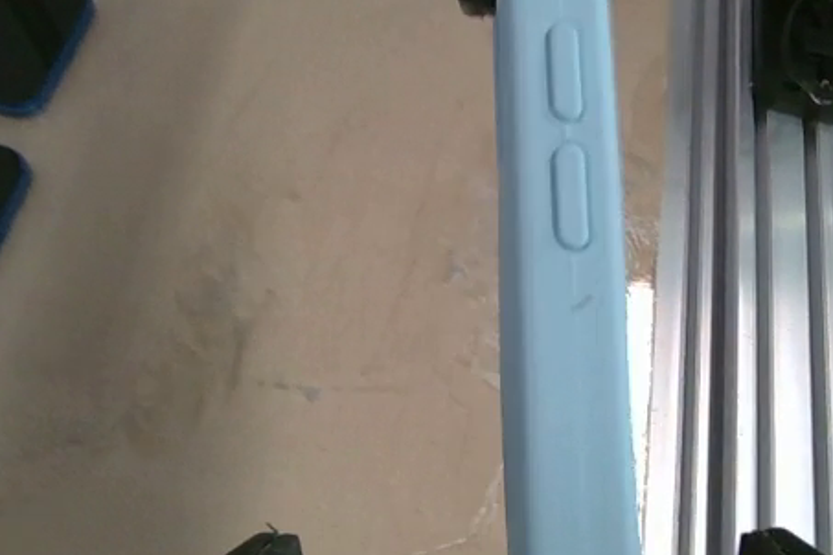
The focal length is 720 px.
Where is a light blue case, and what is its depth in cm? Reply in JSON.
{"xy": [574, 554], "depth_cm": 6.5}
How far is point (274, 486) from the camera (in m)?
0.28
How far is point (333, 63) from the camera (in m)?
0.34
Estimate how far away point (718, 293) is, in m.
0.35
